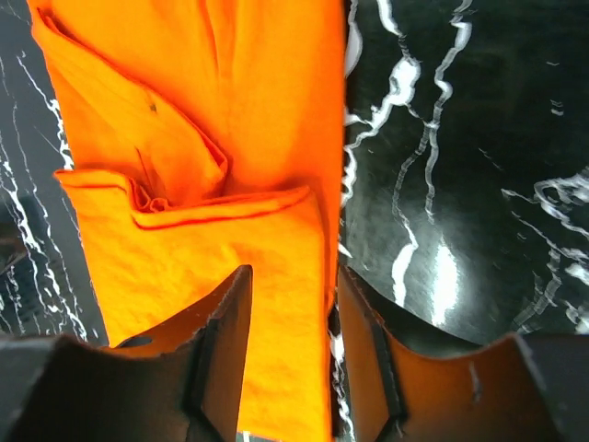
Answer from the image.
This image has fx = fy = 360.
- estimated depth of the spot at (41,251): 14 inches.
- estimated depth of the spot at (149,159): 9 inches.
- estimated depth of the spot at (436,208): 7 inches.
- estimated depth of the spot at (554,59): 6 inches.
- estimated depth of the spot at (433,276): 8 inches.
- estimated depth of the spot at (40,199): 13 inches.
